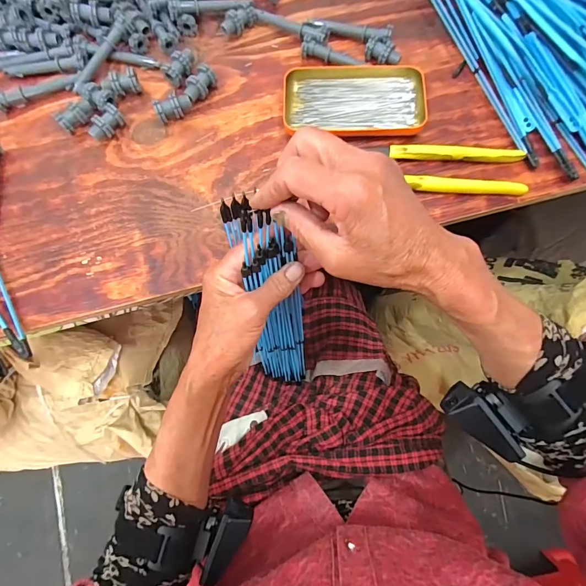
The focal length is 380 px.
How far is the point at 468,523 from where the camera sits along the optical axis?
18.25 inches

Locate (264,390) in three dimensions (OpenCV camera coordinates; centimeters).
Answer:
(-4.2, 14.1, 55.1)

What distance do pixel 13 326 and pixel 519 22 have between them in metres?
0.594

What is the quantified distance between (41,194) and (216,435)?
0.309 metres

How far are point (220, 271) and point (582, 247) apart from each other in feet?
3.285

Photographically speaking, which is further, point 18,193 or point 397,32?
point 397,32

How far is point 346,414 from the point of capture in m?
0.518

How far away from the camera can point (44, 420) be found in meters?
0.771

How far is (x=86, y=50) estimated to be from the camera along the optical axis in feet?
1.396

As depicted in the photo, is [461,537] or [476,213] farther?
[461,537]

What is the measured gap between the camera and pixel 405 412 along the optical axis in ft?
1.631

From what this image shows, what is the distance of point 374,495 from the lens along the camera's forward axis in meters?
0.421

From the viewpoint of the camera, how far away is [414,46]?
0.434 metres

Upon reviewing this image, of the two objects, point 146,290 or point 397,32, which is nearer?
point 146,290

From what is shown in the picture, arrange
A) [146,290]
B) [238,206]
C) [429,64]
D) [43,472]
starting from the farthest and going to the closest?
1. [43,472]
2. [429,64]
3. [146,290]
4. [238,206]

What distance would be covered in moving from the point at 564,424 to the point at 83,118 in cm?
51.7

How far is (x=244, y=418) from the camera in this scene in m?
0.514

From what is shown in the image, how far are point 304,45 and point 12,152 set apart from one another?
33.8 centimetres

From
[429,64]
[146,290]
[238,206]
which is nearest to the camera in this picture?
[238,206]

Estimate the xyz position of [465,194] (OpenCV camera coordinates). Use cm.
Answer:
(17.3, -9.9, 38.3)

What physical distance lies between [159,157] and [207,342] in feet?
0.729

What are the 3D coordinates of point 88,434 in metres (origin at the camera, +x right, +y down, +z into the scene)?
(-0.439, 0.303, 0.817)

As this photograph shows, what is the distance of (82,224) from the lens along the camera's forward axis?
0.390 meters
